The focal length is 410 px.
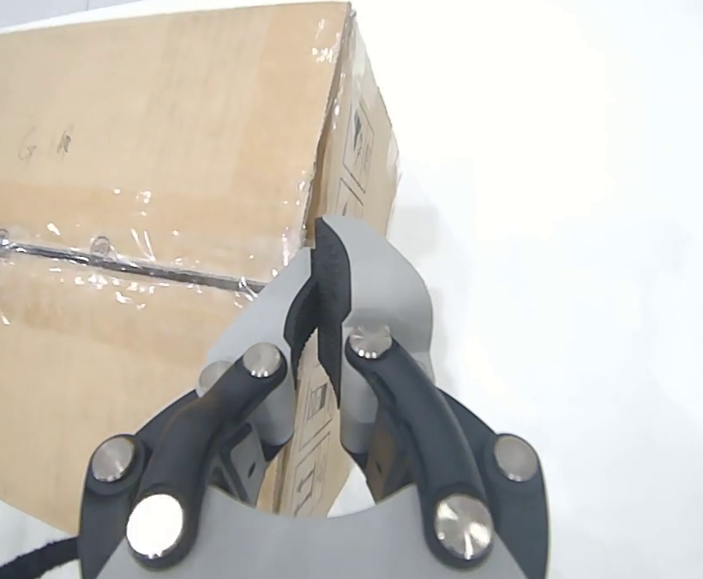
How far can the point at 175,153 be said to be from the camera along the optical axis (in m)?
0.159

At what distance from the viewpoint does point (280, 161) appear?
148 millimetres

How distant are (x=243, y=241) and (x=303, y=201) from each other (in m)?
0.027

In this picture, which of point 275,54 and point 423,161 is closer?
point 275,54

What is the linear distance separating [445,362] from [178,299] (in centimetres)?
20.2

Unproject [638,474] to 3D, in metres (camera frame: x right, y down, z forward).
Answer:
(0.178, 0.117, 0.277)

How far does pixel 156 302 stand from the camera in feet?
0.522

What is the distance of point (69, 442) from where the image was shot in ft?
0.573

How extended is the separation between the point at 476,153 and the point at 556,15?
12.4cm

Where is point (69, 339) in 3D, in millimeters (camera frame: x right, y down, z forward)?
(-122, 23, 171)

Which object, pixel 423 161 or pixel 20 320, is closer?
pixel 20 320

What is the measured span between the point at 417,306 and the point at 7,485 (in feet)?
0.707

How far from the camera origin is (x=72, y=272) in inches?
6.65

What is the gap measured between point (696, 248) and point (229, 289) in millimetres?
294

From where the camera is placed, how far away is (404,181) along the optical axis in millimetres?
309

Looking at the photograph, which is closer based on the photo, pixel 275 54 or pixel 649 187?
pixel 275 54

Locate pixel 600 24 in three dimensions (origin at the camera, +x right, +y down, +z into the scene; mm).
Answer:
(182, -189, 275)

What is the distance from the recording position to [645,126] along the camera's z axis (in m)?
0.271

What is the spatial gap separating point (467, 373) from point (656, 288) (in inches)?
5.34

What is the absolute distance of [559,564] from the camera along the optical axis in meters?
0.286

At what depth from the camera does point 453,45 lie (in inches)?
11.81
